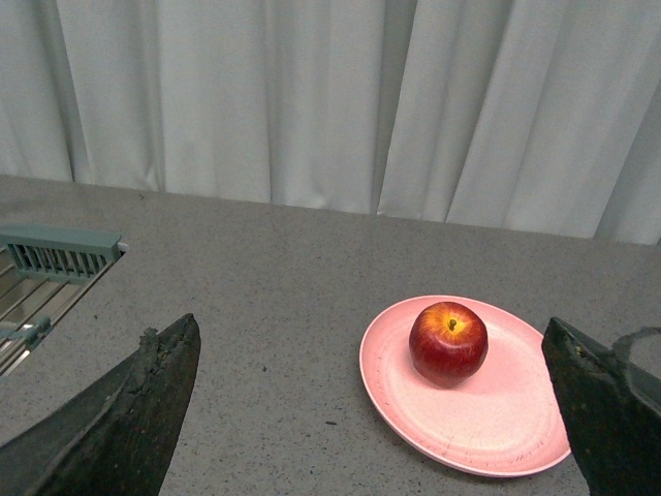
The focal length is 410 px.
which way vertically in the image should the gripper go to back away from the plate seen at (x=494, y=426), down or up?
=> up
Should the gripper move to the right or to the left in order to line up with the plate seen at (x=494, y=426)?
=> right
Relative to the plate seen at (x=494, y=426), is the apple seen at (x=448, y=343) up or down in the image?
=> up
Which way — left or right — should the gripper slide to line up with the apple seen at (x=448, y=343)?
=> right
